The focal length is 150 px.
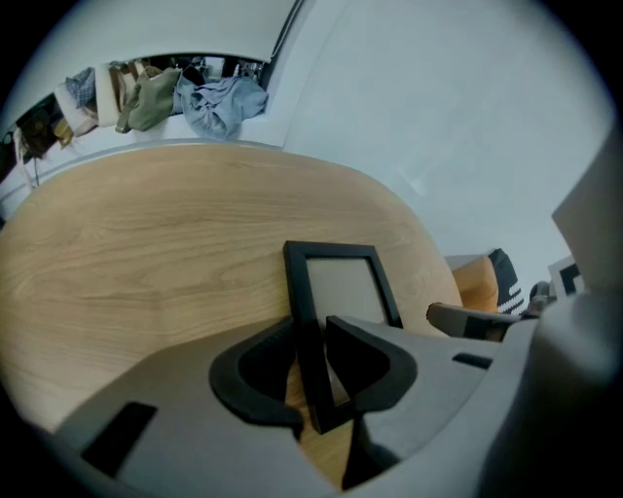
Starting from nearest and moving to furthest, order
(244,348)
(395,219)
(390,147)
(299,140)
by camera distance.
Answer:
(244,348), (395,219), (299,140), (390,147)

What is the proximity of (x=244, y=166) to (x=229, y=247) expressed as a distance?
129 millimetres

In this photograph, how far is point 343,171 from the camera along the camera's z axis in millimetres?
295

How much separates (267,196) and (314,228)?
2.66 inches

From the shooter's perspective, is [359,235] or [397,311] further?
[359,235]

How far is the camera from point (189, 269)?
9.4 centimetres

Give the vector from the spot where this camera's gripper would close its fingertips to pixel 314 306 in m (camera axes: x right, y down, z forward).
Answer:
(-0.004, -0.006, 0.001)

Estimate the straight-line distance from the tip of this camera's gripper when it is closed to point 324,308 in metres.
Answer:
0.008

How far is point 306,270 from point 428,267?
270 millimetres

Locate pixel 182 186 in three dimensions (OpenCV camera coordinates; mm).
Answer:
(-141, -66, 125)

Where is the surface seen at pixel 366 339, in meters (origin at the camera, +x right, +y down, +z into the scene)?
(0.030, 0.050, 0.068)

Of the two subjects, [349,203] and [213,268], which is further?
[349,203]

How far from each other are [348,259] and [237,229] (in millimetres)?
116

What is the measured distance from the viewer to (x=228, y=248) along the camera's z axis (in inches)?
4.58

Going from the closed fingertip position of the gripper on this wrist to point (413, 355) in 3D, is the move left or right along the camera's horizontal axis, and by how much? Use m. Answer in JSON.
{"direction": "right", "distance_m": 0.036}

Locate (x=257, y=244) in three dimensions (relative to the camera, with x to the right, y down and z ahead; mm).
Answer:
(-48, -2, 129)

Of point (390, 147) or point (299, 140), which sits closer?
point (299, 140)

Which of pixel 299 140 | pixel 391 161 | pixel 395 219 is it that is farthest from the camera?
pixel 391 161

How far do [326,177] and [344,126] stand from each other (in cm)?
54.8

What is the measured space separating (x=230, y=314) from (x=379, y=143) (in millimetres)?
954

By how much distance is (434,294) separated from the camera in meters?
0.211

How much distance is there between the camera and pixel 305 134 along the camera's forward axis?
1.839 feet

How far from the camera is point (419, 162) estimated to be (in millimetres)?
852

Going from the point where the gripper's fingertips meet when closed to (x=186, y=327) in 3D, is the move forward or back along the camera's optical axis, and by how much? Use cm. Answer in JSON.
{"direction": "back", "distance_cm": 3.5}

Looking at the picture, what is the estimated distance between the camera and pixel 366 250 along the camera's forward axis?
0.546 ft

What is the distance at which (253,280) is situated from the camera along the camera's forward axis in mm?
112

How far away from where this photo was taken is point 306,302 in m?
0.108
